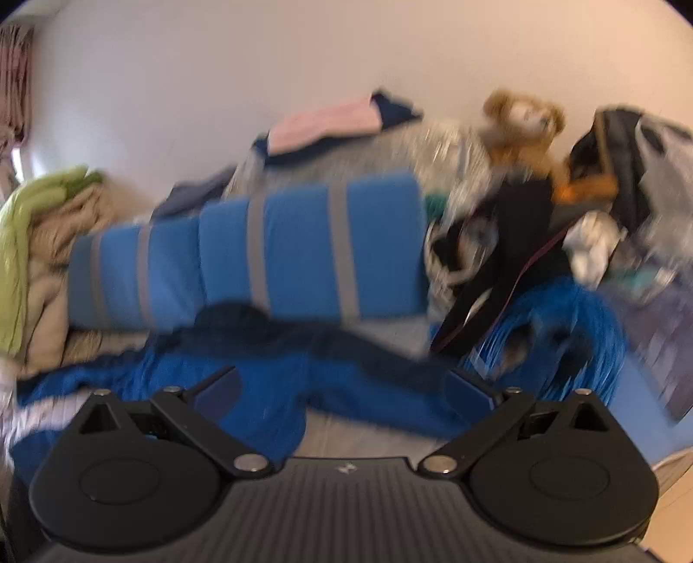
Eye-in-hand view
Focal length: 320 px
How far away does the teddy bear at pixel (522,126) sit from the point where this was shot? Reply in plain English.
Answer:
Along the camera's viewing axis, the teddy bear at pixel (522,126) is 68.3 centimeters out.
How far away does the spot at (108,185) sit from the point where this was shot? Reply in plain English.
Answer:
Along the camera's viewing axis, the spot at (108,185) is 104.4 centimeters out.
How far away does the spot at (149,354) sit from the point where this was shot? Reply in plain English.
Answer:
Along the camera's viewing axis, the spot at (149,354) is 67.2 centimeters out.
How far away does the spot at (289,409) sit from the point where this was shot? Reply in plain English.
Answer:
Along the camera's viewing axis, the spot at (289,409) is 46.6 centimeters out.
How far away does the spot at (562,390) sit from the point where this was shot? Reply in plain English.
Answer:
Along the camera's viewing axis, the spot at (562,390) is 32.9 centimeters out.
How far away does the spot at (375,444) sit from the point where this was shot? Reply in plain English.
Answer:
Along the camera's viewing axis, the spot at (375,444) is 44.5 centimeters out.
